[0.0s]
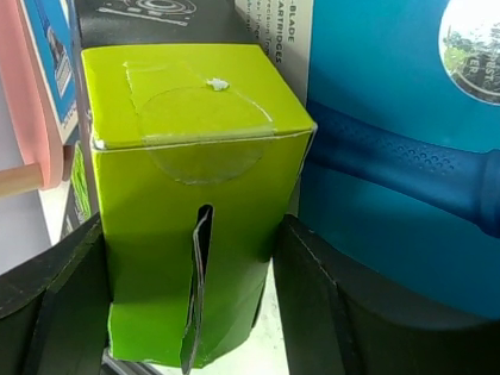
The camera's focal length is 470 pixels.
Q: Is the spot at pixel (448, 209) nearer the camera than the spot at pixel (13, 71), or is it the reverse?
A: spot at pixel (448, 209)
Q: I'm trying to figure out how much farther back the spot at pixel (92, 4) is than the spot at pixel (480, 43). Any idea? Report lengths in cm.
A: 4.1
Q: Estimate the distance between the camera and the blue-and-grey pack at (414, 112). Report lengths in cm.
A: 12.4
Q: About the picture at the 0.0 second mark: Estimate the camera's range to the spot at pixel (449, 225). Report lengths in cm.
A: 12.7
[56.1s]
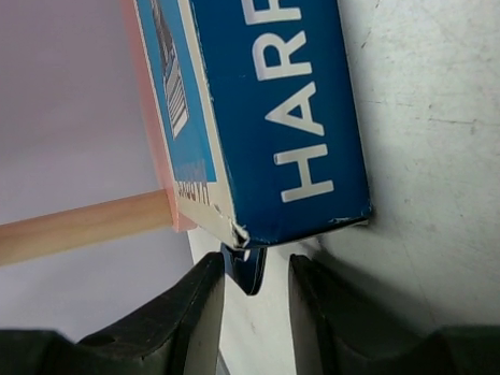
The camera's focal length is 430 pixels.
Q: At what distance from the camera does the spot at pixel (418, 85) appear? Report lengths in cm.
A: 7.5
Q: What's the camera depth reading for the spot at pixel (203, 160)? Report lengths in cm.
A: 10.9
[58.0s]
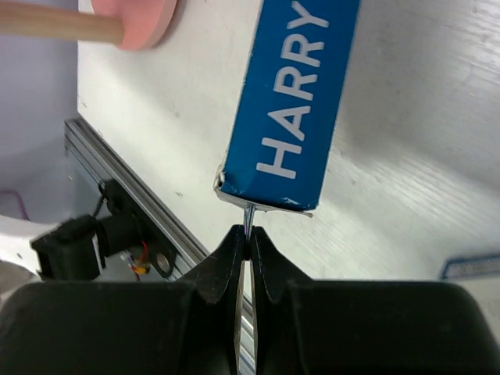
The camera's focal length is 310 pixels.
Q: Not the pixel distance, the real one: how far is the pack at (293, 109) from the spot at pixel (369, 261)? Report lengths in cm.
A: 19.0
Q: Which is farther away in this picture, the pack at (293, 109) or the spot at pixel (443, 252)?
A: spot at pixel (443, 252)
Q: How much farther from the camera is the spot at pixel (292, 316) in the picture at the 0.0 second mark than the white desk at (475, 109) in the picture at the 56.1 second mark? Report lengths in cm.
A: 5.6
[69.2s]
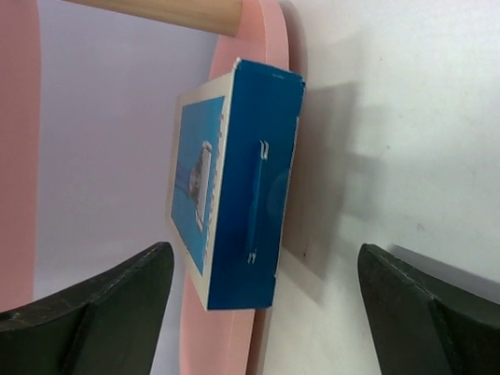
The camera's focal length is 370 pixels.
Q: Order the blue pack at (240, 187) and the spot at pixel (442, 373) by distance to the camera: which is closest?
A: spot at pixel (442, 373)
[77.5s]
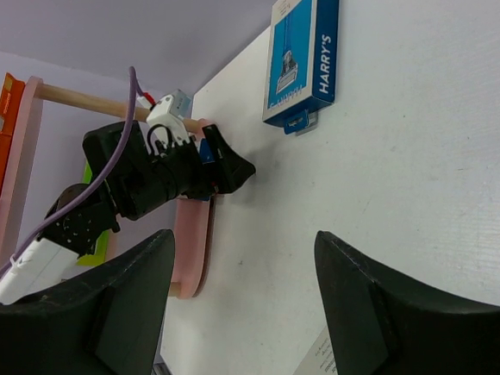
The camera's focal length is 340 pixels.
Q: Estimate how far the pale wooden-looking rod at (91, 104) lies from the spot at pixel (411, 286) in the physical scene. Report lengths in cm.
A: 70.0
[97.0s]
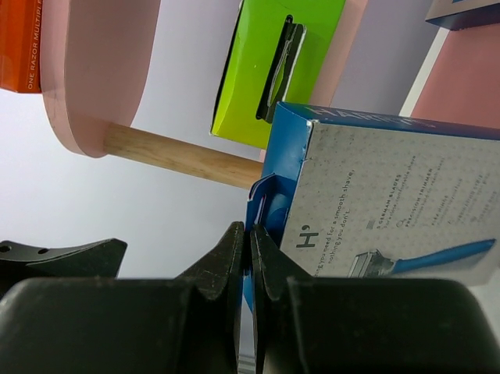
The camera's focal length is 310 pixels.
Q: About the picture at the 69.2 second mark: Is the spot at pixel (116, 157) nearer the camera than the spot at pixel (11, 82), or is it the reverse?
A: spot at pixel (11, 82)
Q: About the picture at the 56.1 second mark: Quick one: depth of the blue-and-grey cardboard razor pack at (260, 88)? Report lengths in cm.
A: 9.0
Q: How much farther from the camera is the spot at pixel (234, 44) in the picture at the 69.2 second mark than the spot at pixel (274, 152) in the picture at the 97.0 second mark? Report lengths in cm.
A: 15.0
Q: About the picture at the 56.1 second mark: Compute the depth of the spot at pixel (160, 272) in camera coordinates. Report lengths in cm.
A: 58.2
